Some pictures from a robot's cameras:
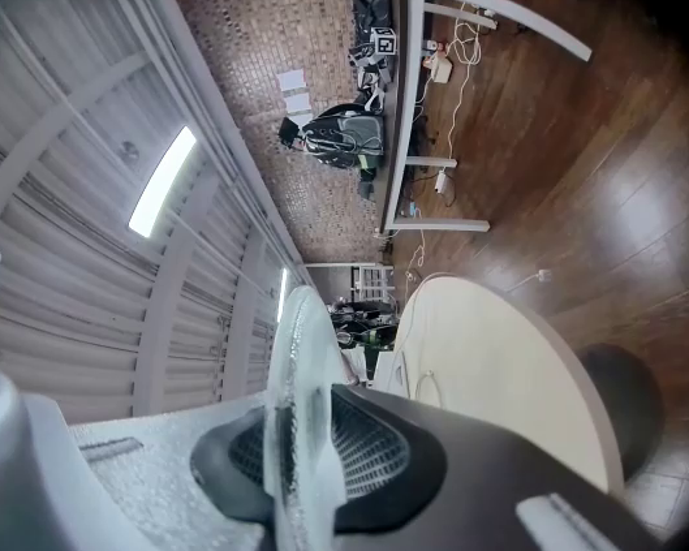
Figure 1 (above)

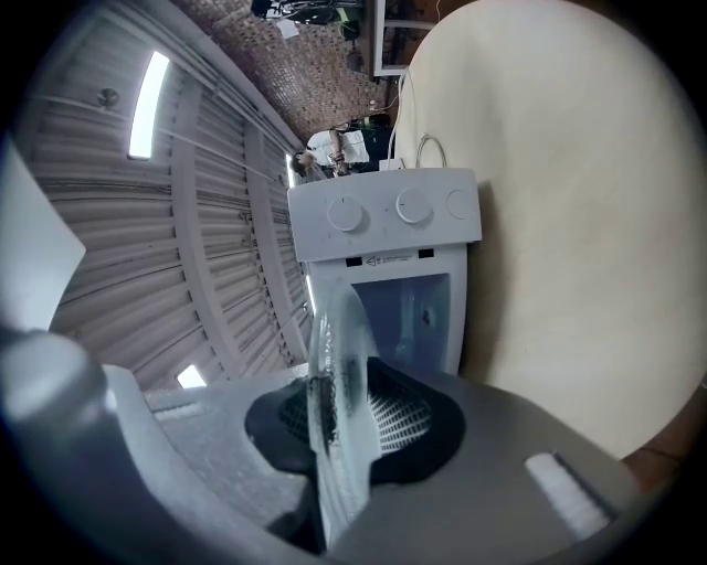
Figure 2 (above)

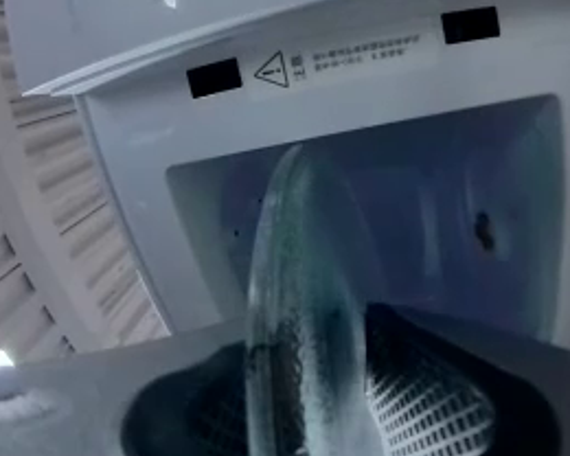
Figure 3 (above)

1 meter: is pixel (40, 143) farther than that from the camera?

yes

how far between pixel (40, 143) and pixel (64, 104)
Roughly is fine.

Just about 0.4 meters.

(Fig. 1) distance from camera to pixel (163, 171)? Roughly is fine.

Approximately 1.0 meters.

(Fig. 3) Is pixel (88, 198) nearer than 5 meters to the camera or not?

yes

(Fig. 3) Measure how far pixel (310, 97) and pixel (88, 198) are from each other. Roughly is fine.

My estimate is 2.6 meters.

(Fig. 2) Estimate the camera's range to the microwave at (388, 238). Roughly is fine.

Depth: 0.2 meters.

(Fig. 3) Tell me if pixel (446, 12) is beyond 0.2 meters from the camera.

no

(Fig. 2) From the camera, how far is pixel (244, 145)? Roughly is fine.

The depth is 2.1 meters.

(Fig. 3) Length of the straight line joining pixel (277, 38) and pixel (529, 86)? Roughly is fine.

Somewhere around 0.1 meters.

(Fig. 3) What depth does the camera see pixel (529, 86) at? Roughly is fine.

It's roughly 0.1 meters from the lens.

